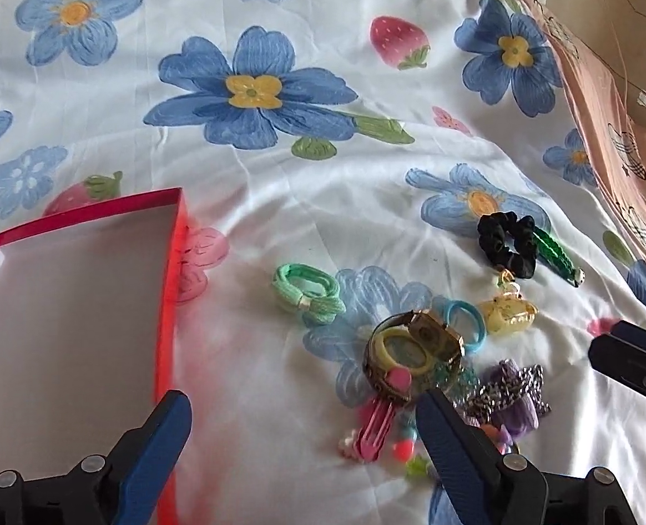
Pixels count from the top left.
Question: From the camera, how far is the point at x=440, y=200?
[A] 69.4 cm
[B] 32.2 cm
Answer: [B] 32.2 cm

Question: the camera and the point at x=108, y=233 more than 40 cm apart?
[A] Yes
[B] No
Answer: [B] No

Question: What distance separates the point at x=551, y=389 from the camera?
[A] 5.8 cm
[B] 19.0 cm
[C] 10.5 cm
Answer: [B] 19.0 cm

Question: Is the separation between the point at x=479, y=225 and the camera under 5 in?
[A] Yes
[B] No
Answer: [B] No

